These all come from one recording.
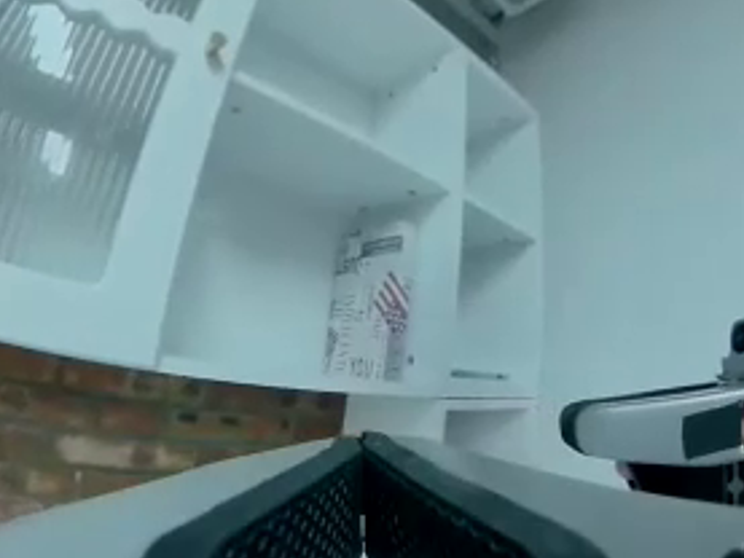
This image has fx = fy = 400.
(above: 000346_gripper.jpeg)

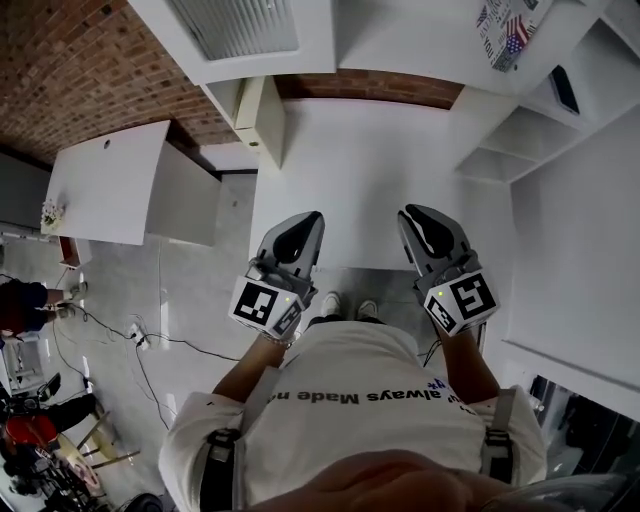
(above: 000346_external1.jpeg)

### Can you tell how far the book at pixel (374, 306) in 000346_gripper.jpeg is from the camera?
638 mm

